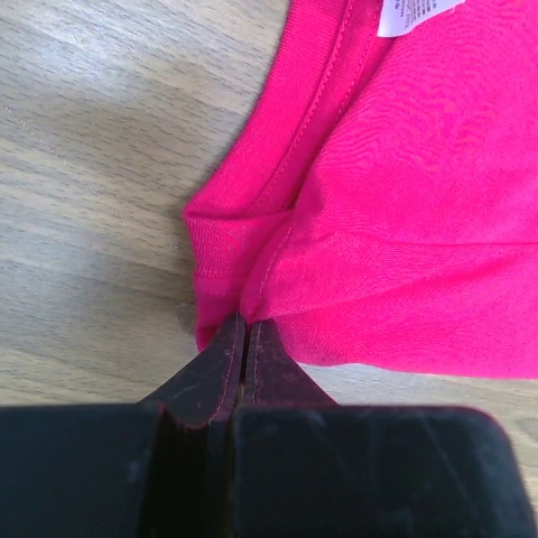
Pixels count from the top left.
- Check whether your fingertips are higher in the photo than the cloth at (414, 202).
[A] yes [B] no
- [B]
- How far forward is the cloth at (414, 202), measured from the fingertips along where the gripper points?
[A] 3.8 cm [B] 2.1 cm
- [A]
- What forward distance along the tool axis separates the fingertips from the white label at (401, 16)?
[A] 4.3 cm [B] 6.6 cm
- [B]
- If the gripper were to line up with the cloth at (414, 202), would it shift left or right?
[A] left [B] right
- [B]
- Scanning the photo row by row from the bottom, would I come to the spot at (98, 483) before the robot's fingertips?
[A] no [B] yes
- [B]
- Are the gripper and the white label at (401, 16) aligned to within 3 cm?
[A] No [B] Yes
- [A]
